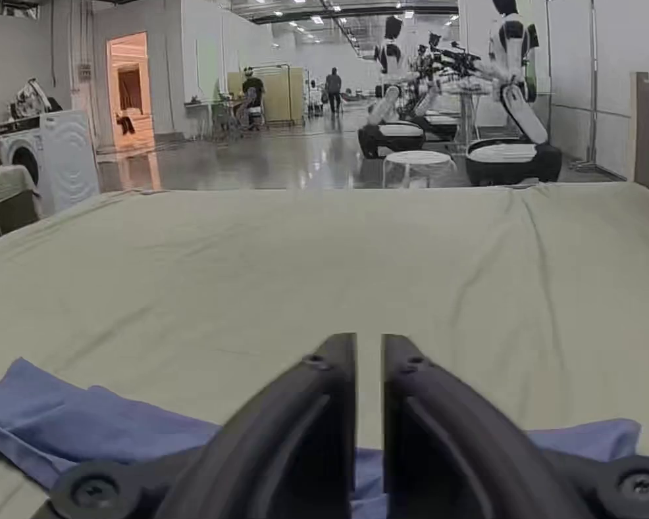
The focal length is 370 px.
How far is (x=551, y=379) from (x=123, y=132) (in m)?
8.866

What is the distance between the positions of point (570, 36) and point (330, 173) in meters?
2.888

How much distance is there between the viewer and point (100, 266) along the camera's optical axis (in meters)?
0.701

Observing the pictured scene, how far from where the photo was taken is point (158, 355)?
1.484 ft

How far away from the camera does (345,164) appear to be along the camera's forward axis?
4.004 meters

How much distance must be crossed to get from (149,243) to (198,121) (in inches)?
280.34

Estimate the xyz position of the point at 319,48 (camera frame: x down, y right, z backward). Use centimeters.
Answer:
(-446.9, -18.4, -712.4)

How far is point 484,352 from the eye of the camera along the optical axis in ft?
1.356

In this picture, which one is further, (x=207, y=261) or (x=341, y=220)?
(x=341, y=220)

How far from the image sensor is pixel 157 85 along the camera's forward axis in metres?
6.606

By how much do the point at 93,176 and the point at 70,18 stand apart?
573.7 cm

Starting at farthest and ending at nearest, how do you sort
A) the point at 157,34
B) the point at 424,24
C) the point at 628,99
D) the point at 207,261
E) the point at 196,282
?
the point at 424,24 > the point at 157,34 > the point at 628,99 > the point at 207,261 > the point at 196,282

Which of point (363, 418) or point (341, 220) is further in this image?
point (341, 220)

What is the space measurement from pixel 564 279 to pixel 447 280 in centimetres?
19.6

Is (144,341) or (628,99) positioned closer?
(144,341)

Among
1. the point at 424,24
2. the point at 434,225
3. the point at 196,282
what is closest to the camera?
the point at 196,282

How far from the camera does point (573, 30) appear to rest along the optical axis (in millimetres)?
2641

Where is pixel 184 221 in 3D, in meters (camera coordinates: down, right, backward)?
(-0.090, -0.372, -0.955)

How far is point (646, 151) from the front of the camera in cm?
84.1

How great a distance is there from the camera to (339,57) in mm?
7122

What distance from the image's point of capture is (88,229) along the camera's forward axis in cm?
92.1

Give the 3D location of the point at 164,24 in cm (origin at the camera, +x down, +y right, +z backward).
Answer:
(-445.8, -336.4, -604.3)

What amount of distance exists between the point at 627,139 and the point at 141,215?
10.677 feet
